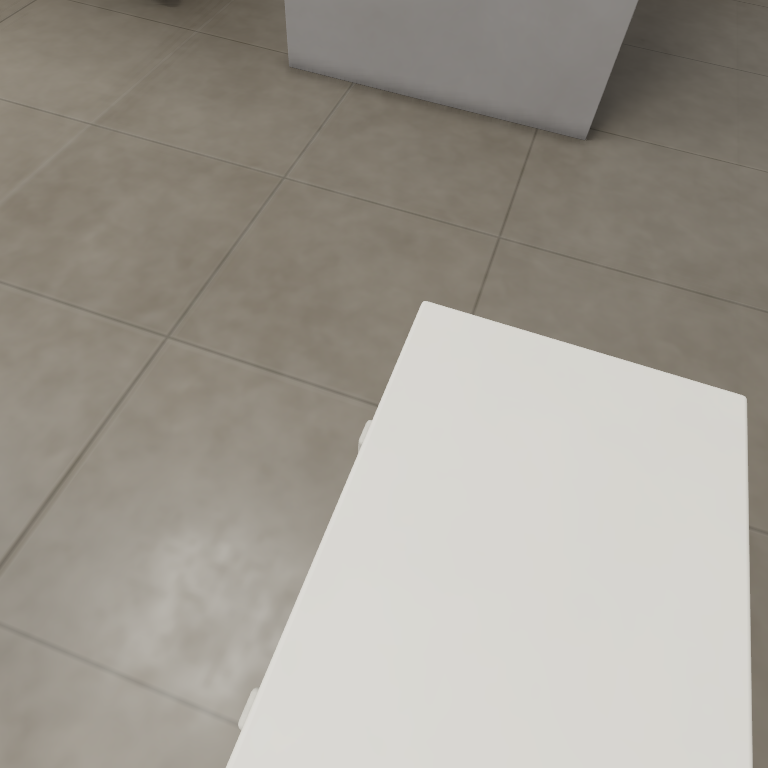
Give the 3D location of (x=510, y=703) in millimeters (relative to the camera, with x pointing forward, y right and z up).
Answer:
(159, 34, -86)

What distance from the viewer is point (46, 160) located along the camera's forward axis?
1.052 meters

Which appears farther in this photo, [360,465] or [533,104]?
[533,104]

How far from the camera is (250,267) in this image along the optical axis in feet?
3.065

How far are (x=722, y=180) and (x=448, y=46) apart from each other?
0.590 m

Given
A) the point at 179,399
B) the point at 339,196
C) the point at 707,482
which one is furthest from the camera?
the point at 339,196

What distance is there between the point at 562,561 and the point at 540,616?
0.74 inches

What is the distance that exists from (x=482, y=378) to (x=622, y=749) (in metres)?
0.121

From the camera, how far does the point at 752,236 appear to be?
41.50 inches

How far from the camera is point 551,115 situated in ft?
3.849

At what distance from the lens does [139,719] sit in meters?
0.579

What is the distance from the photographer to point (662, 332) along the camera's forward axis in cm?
91.1

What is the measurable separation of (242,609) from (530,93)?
1.057 m

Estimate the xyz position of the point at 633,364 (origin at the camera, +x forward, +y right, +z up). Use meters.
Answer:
(0.229, 0.097, 0.008)

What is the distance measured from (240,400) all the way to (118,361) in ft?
0.605

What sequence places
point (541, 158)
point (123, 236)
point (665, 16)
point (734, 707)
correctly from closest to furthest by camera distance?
1. point (734, 707)
2. point (123, 236)
3. point (541, 158)
4. point (665, 16)

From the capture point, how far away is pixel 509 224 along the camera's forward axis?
1.032 meters

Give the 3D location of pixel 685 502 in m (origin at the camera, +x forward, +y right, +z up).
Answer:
(0.197, 0.101, -0.040)

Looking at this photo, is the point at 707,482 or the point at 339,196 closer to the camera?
the point at 707,482

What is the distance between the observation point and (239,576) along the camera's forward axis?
0.663 m

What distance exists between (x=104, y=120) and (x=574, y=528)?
124.2cm

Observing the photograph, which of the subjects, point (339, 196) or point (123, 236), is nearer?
point (123, 236)

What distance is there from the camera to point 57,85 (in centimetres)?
118.6
